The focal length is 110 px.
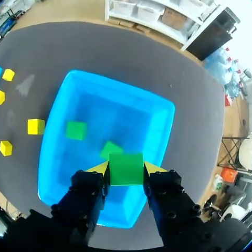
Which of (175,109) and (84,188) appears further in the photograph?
(175,109)

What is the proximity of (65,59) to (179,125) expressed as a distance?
31.4 centimetres

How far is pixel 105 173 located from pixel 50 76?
0.828 feet

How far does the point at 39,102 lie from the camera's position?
195mm

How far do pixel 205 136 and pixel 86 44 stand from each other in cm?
39.3

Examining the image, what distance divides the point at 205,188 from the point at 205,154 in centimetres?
12.2

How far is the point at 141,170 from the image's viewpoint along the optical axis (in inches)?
3.83

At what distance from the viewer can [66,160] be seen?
0.190 metres

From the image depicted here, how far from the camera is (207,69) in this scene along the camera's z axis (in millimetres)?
980

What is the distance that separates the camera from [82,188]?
66mm

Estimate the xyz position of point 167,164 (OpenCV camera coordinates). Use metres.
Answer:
(0.090, 0.085, 0.220)

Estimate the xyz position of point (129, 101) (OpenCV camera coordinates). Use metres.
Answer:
(0.006, -0.041, 0.183)

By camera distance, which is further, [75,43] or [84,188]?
[75,43]

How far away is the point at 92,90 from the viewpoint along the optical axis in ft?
0.583

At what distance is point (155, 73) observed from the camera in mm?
229

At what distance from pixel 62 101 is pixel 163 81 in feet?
0.692

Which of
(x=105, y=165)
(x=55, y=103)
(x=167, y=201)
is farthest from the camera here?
(x=55, y=103)

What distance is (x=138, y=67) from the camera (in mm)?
224

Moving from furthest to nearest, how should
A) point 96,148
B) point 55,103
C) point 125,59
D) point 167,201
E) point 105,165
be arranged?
point 125,59
point 96,148
point 55,103
point 105,165
point 167,201

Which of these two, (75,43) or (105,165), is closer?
(105,165)

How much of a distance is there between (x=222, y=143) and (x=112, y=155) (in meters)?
1.572

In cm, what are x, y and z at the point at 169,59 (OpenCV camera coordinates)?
(11.3, -17.4, 23.6)

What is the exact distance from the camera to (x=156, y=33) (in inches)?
39.89
